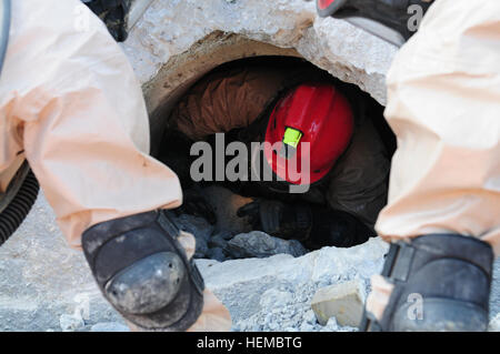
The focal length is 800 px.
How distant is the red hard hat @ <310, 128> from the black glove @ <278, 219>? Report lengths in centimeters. 33.2 centimeters
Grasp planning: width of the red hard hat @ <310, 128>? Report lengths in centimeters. 19.3 centimeters
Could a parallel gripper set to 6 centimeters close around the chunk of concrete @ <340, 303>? No
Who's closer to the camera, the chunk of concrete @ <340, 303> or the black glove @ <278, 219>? The chunk of concrete
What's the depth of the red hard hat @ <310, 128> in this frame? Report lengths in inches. 73.6 inches
